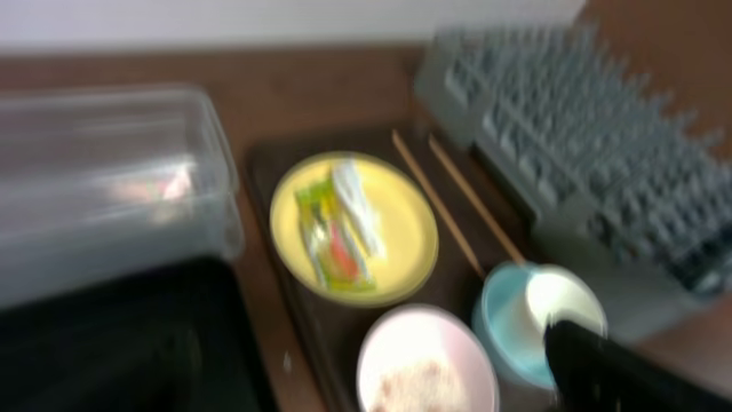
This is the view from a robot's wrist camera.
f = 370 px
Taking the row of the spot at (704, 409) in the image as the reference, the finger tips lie above it.
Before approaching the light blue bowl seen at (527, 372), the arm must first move 14.1cm to the right and 20.3cm down.
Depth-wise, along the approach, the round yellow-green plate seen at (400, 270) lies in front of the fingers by 26.2cm.
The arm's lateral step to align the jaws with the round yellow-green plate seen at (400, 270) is 3.5cm to the right.
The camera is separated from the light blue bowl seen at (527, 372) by 32.6cm.
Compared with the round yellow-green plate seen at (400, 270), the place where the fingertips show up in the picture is lower.
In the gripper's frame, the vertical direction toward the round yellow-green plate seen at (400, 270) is down.
